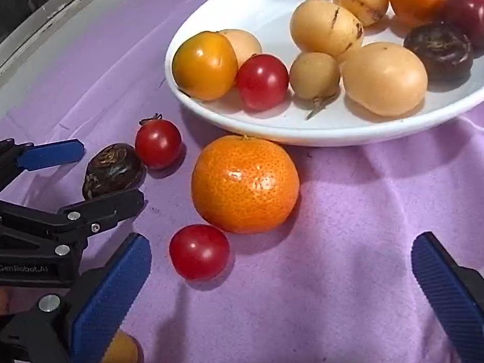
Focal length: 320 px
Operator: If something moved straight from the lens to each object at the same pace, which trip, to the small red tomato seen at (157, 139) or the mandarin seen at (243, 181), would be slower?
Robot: the small red tomato
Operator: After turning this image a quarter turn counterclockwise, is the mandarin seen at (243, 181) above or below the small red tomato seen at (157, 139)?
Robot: above
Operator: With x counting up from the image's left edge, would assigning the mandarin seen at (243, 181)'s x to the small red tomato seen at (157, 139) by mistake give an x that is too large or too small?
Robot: too large
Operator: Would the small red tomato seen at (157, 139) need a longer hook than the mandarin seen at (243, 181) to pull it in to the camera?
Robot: yes
